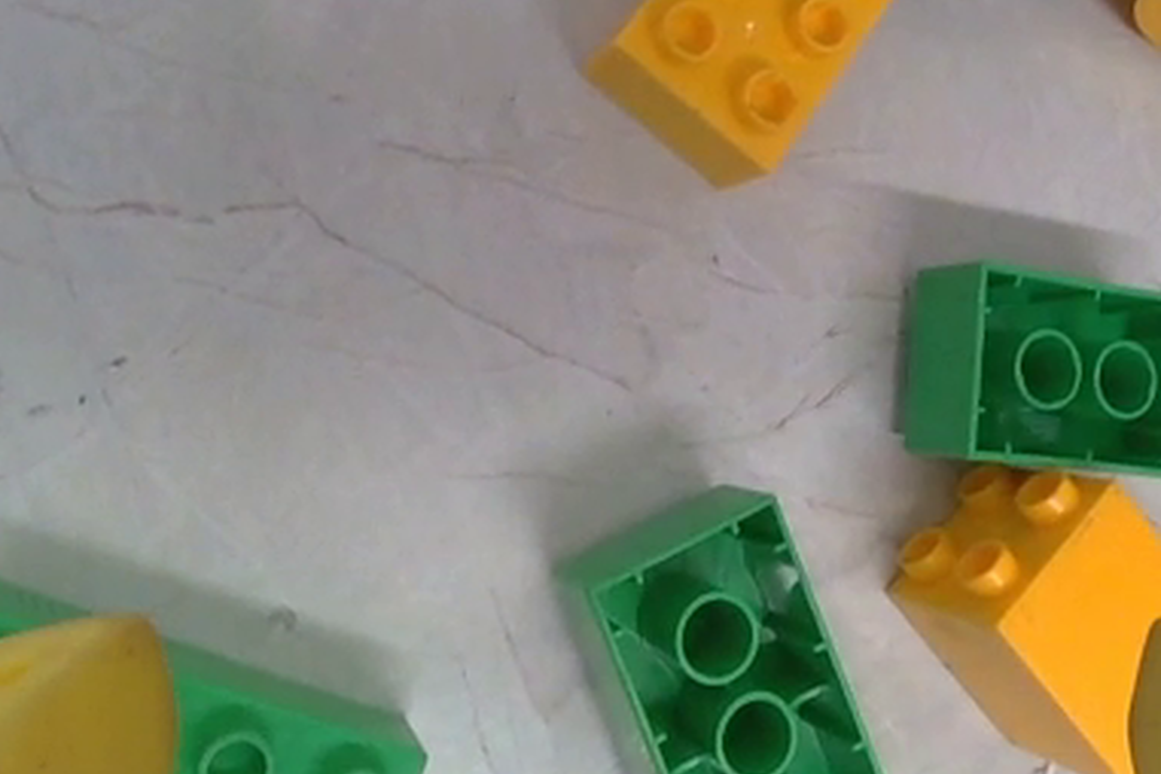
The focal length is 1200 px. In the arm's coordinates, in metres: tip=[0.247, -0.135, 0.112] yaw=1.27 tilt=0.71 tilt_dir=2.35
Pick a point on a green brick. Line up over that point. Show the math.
Green brick: at (760, 754)
Where the gripper would land: (410, 560)
Gap right in the picture ≈ 0.048 m
Gap up in the picture ≈ -0.027 m
Picture right, in the arm's axes = (cos(yaw), sin(yaw)) = (cos(1.27), sin(1.27)) = (0.296, 0.955)
Picture up, in the arm's axes = (-sin(yaw), cos(yaw)) = (-0.955, 0.296)
Move = gap right × picture right + gap up × picture up = 0.048 × (0.296, 0.955) + (-0.027) × (-0.955, 0.296) = (0.040, 0.038) m
Target = tip + move = (0.247, -0.135) + (0.040, 0.038) = (0.287, -0.097) m
Distance to move = √(0.040² + 0.038²) = 0.055 m
Lined up before the move (within 0.02 m)? 0.055 ≥ 0.02, so no
